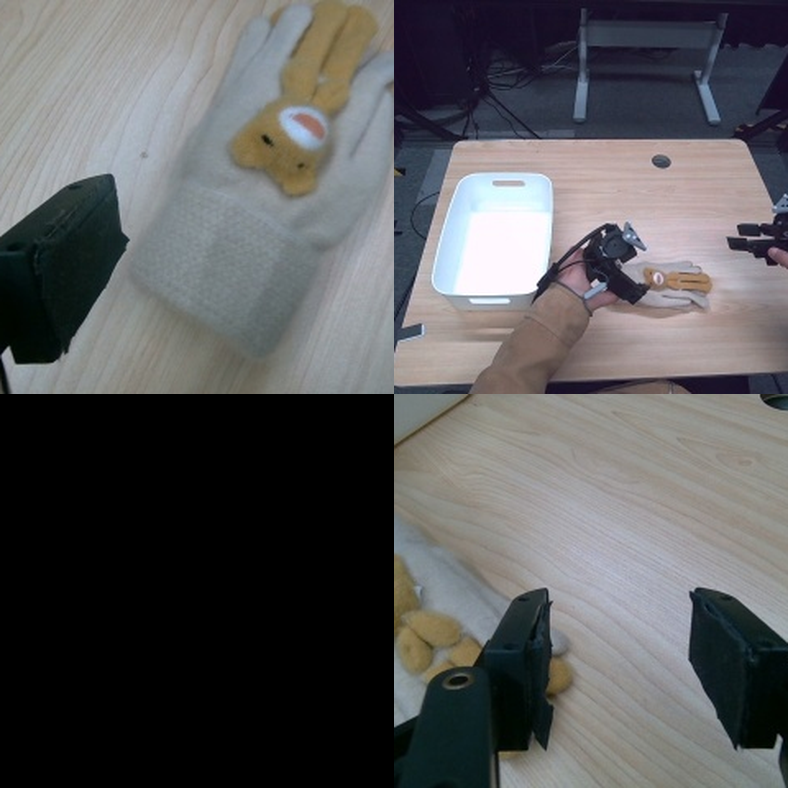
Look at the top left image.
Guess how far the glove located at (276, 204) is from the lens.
14.9 centimeters
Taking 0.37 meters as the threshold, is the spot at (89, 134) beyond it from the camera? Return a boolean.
False
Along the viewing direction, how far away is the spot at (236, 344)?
14.3 centimeters
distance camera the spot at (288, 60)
18.2 centimeters
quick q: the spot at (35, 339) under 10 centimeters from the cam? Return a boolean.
True
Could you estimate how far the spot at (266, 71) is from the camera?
17.8 centimeters
